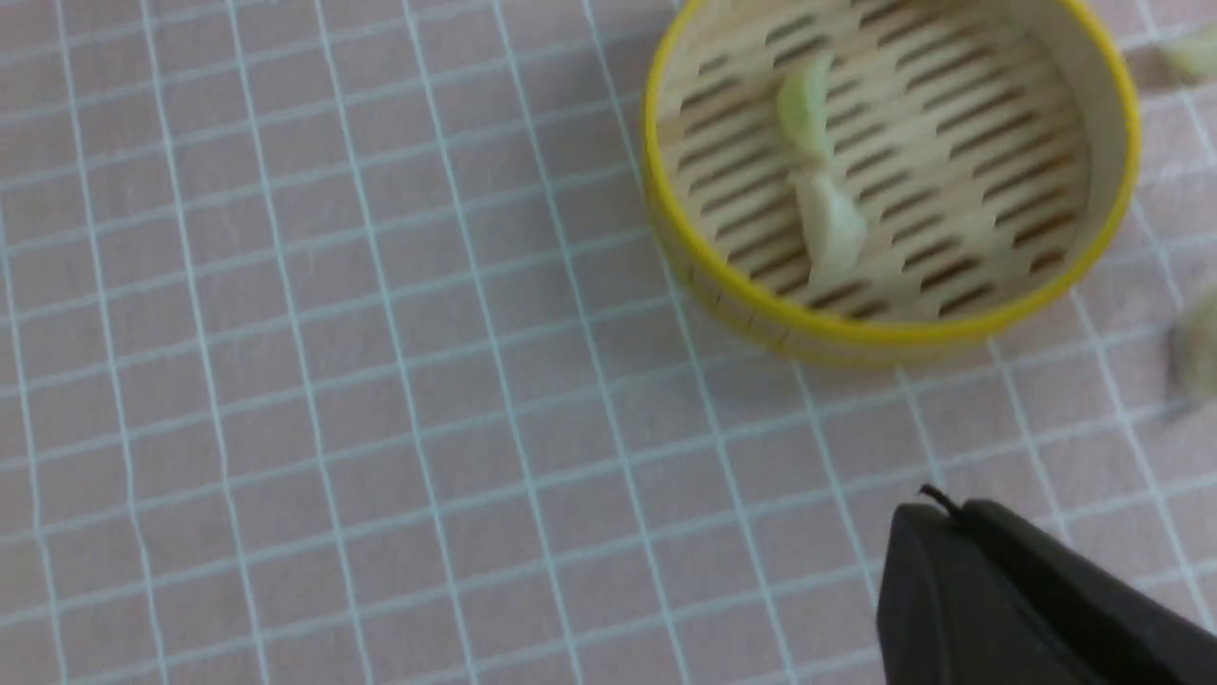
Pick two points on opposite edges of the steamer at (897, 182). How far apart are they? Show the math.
Real size ≈ 21.2 cm
Edge pixels: (642, 182), (1134, 182)
Size in the image = 1134 - 642 = 492 px
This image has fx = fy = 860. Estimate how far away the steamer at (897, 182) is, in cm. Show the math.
Distance from the camera = focal length · real size / size in the image = 860 · 21.2 / 492 = 37.1 cm
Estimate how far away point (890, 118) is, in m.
0.423
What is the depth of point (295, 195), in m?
0.456
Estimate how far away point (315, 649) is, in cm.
41.2
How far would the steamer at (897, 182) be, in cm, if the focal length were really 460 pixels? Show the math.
Distance from the camera = focal length · real size / size in the image = 460 · 21.2 / 492 = 19.8 cm
